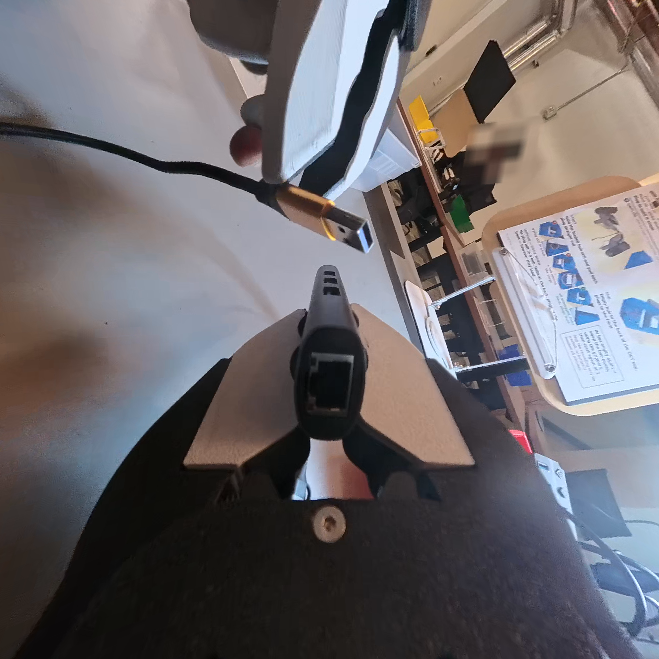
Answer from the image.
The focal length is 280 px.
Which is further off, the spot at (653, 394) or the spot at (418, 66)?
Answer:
the spot at (418, 66)
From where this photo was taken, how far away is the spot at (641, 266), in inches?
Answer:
16 inches
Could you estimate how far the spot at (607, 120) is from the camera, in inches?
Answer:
135 inches
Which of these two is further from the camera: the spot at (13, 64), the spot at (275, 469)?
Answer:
the spot at (13, 64)
